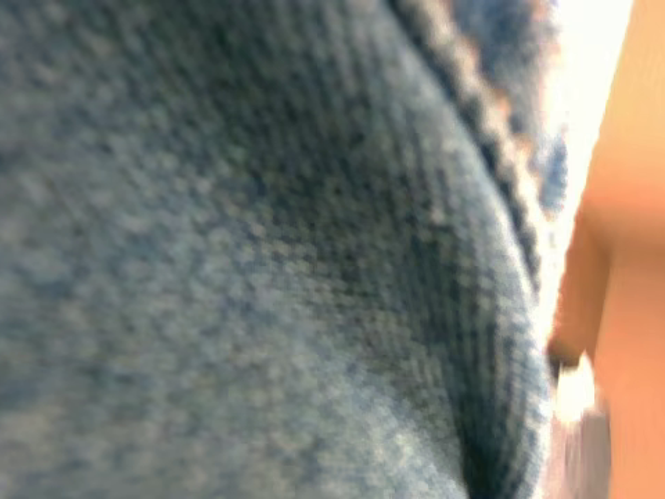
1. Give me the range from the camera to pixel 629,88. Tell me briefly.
The camera's distance to pixel 629,88 comes out to 436mm.
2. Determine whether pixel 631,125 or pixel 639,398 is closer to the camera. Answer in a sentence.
Looking at pixel 631,125 and pixel 639,398, what sits nearer the lens is pixel 631,125.
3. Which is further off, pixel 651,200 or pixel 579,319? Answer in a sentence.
Of pixel 651,200 and pixel 579,319, the more remote from the camera is pixel 579,319.
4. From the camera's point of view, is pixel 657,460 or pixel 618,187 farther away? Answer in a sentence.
Between pixel 657,460 and pixel 618,187, the one that lies farther from the camera is pixel 657,460.
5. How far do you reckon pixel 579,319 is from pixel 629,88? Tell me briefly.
As the crow flies, pixel 579,319 to pixel 629,88 is 457mm.
